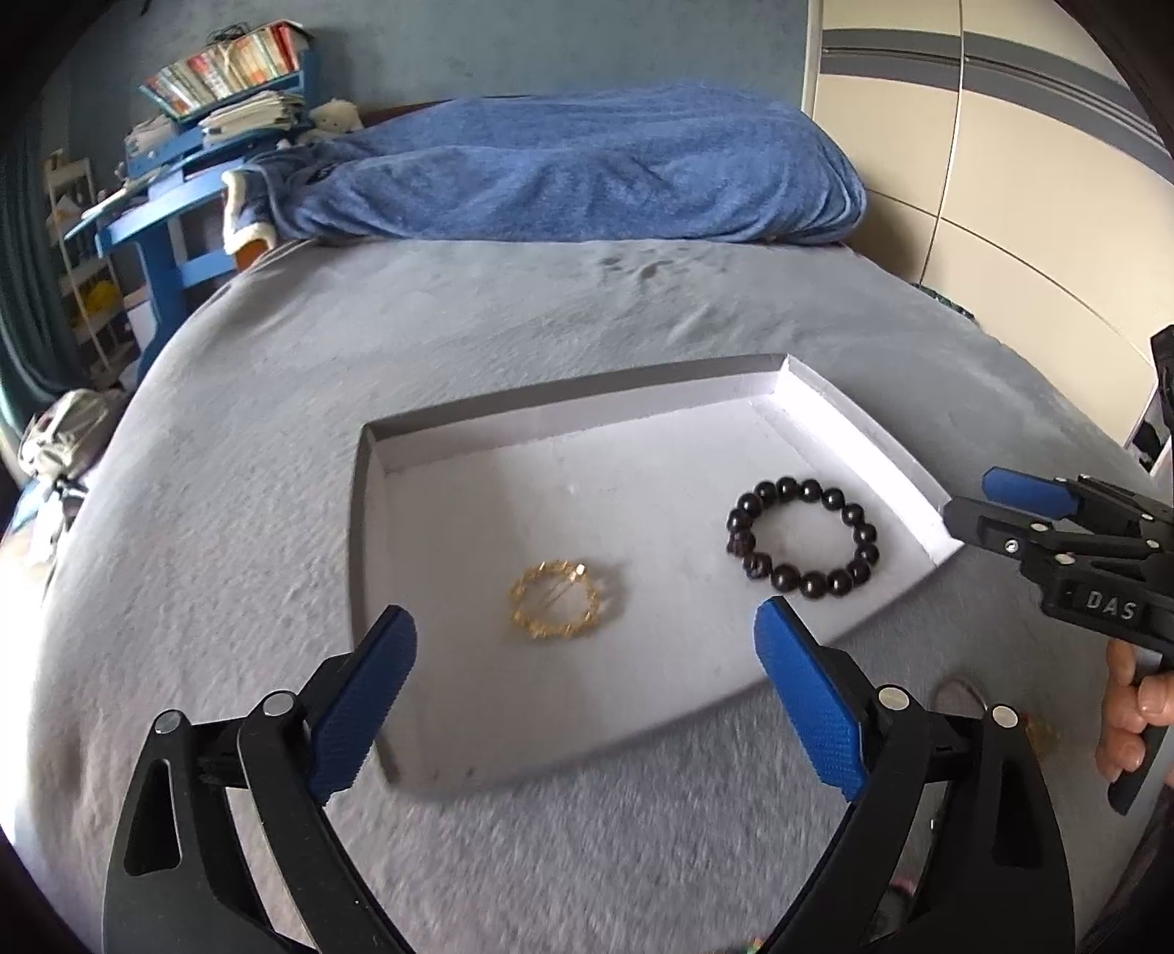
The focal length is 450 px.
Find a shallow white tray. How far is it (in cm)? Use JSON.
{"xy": [625, 472], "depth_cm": 25.3}
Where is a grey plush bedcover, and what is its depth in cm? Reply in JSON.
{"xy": [246, 574], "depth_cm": 18.5}
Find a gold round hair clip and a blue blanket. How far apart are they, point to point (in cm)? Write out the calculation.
Gold round hair clip: pixel (572, 574), depth: about 19.7 cm
Blue blanket: pixel (687, 160), depth: about 75.4 cm
Gap in the image plane: about 75.3 cm
Depth gap = 75.4 - 19.7 = 55.7 cm
Straight-line distance = sqrt(gap in the image plane^2 + depth gap^2) = sqrt(75.3^2 + 55.7^2) = 93.7 cm
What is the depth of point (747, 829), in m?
0.119
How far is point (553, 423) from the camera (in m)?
0.267
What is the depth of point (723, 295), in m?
0.500
